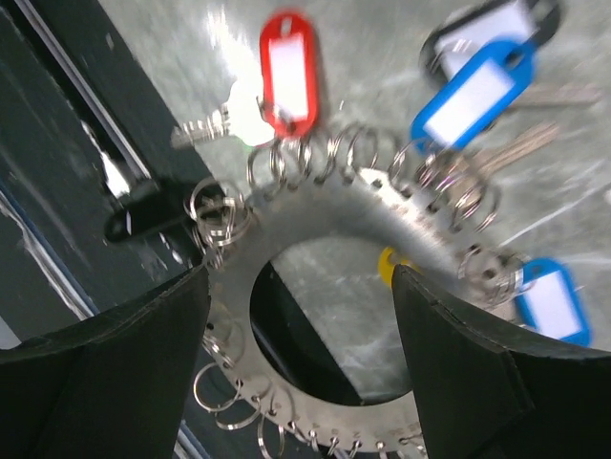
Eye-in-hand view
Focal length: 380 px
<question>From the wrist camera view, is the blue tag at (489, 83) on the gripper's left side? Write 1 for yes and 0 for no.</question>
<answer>0</answer>
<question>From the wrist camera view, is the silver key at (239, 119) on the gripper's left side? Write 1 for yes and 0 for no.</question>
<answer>1</answer>
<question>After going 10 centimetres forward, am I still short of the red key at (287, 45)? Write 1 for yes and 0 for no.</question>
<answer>0</answer>
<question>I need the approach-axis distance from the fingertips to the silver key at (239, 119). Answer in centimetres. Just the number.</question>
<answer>5.7</answer>
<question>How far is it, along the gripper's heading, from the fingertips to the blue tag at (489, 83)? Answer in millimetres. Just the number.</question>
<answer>41</answer>
